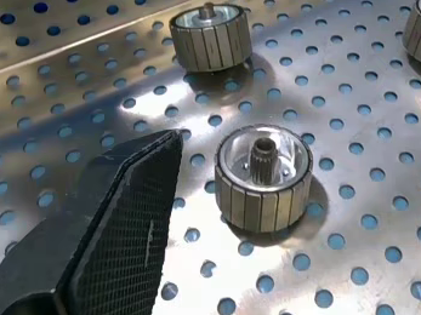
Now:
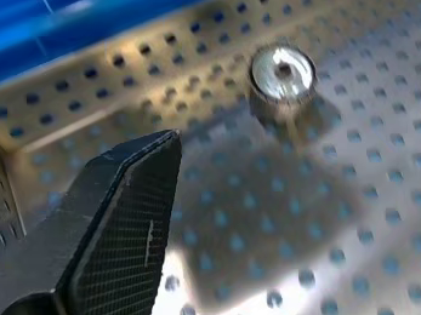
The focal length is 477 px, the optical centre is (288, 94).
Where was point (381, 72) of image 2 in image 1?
[358, 34]
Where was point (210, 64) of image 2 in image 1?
[176, 9]
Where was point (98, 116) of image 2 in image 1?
[49, 55]
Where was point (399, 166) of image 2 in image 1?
[362, 138]
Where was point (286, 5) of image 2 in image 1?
out of view
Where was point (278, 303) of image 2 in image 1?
[213, 271]
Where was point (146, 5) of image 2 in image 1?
out of view
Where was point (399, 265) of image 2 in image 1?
[346, 243]
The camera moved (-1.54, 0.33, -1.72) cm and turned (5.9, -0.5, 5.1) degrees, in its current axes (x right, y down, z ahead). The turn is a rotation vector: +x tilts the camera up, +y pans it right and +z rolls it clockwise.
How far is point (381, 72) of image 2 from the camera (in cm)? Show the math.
In image 1: (358, 34)
Lens distortion: small
Without the rotation = (358, 34) rotated by (-5.9, 0.5, -5.1) degrees = (358, 77)
Disparity in x = 358 - 381 = -23 px
Pixels from centre = 358 - 288 = 70 px
Depth = (focal length · move right - pixels from centre · move ahead) / disparity = (477 · (-1.54) - 70 · (-1.72)) / (-23) = (-734.58 - (-120.4)) / (-23) = -614.18 / (-23) = 26.7 cm
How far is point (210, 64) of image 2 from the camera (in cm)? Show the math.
In image 1: (176, 9)
Lens distortion: small
Without the rotation = (176, 9) rotated by (-5.9, 0.5, -5.1) degrees = (177, 69)
Disparity in x = 177 - 210 = -33 px
Pixels from centre = 177 - 288 = -111 px
Depth = (focal length · move right - pixels from centre · move ahead) / disparity = (477 · (-1.54) - (-111) · (-1.72)) / (-33) = (-734.58 - 190.92) / (-33) = -925.5 / (-33) = 28.0 cm
